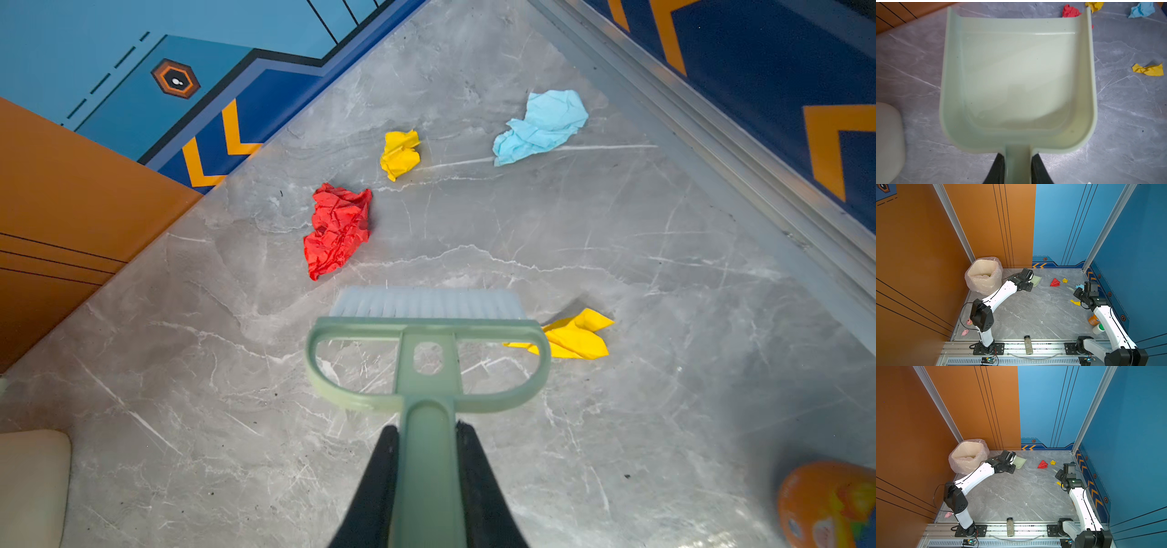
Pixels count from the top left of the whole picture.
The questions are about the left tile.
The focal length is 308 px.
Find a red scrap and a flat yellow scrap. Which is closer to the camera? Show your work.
Red scrap: at (337, 230), depth ~ 33.9 cm
Flat yellow scrap: at (575, 337), depth ~ 24.3 cm
Depths: 24.3 < 33.9
Answer: flat yellow scrap
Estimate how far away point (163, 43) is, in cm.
35.6
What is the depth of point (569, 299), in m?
0.26
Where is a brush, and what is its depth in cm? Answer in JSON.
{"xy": [427, 332], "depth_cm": 11.6}
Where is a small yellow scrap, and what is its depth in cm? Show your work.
Position in the image: (400, 151)
Opposite edges: (400, 132), (400, 175)
Apparent size = 175 - 132 = 43 px
Physical size ~ 5.1 cm
Distance from the camera = focal length * physical size / apparent size = 308 * 5.1 / 43 = 36.5 cm
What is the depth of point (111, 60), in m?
0.35
